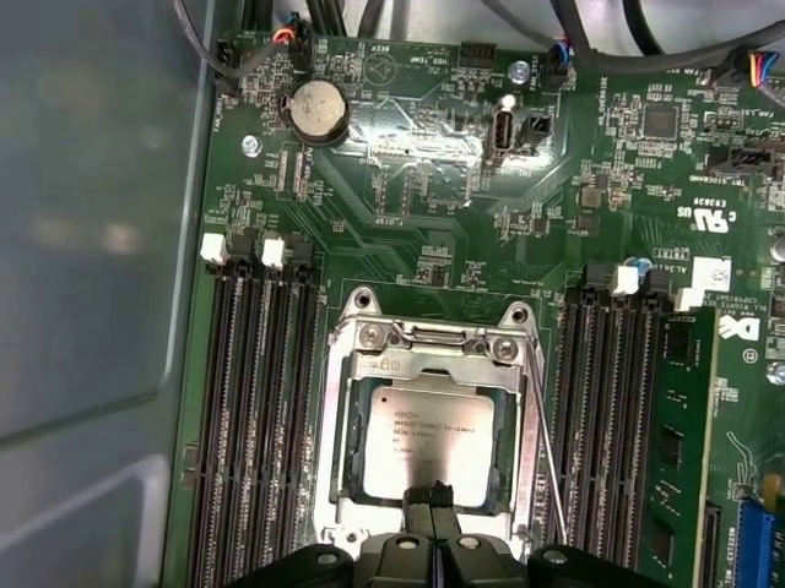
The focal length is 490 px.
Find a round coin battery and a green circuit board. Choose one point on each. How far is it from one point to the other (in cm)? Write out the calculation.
Round coin battery: at (315, 112), depth ≈ 17.0 cm
Green circuit board: at (428, 208), depth ≈ 17.4 cm
Difference in the image plane ≈ 5.2 cm
Depth difference = 17.4 − 17.0 = 0.4 cm
Total distance = √(difference in the image plane² + depth difference²) = √(5.2² + 0.4²) = 5.2 cm
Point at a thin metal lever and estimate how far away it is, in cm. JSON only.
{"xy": [550, 466], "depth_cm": 16.8}
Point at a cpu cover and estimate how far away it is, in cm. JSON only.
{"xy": [428, 358], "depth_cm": 16.6}
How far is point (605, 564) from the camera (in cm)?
10.0
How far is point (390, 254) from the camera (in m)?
0.174
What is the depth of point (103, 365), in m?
0.133
